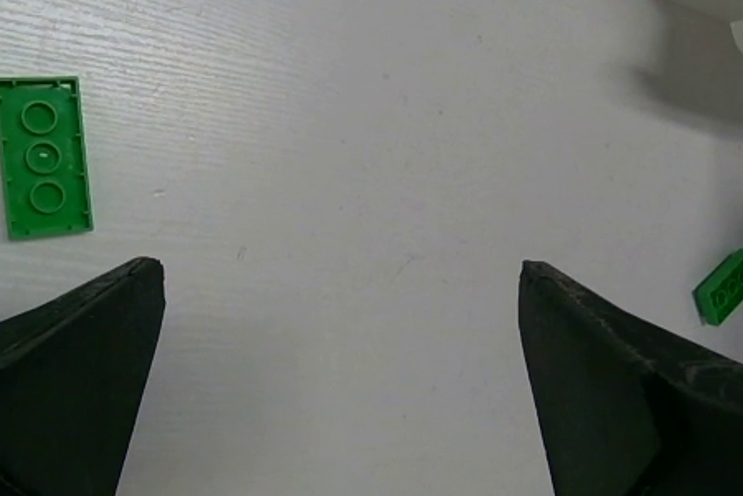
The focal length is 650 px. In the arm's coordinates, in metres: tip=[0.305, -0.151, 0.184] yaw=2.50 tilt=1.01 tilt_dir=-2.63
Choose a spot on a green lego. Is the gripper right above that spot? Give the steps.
Green lego: at (37, 111)
Spot straight below the gripper: (150, 240)
Offset right in the image ≈ -0.047 m
Offset up in the image ≈ 0.053 m
Image right, in the arm's axes = (cos(yaw), sin(yaw)) = (cos(2.50), sin(2.50)) = (-0.801, 0.598)
Image up, in the arm's axes = (-sin(yaw), cos(yaw)) = (-0.598, -0.801)
Move = offset right * image right + offset up * image up = -0.047 * (-0.801, 0.598) + 0.053 * (-0.598, -0.801) = (0.006, -0.071) m
New position = tip + move = (0.305, -0.151) + (0.006, -0.071) = (0.311, -0.222) m
Distance to move = sqrt(0.006^2 + (-0.071)^2) = 0.071 m
Lined up (within 0.02 m)? 0.071 >= 0.02, so no
